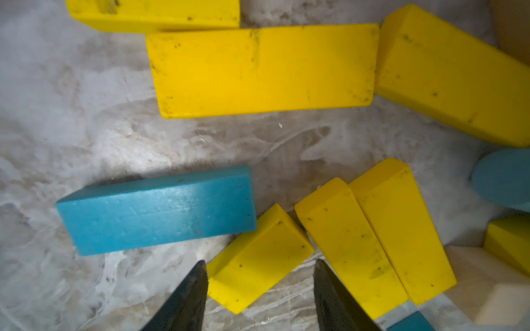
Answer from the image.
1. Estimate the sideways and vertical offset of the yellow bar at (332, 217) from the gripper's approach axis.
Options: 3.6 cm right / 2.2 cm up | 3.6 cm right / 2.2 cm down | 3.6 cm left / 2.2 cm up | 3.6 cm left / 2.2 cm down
3.6 cm right / 2.2 cm up
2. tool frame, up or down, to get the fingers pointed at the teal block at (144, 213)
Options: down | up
up
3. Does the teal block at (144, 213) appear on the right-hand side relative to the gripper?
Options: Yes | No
No
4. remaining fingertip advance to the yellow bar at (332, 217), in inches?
0.5 in
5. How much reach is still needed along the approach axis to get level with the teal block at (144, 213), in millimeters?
6 mm
